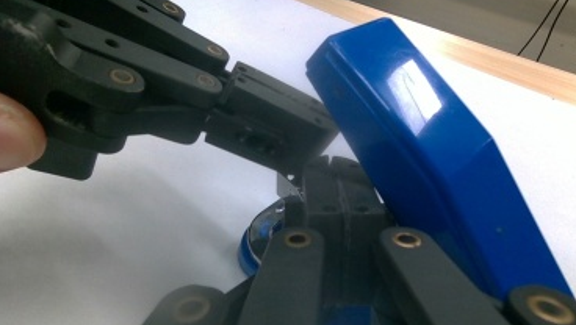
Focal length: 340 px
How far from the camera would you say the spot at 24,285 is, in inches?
5.4in
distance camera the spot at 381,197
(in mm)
74mm
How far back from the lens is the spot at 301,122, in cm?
10.4cm
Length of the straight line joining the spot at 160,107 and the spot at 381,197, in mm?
58mm
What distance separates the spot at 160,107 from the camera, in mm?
87mm
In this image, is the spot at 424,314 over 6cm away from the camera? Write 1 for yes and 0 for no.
0
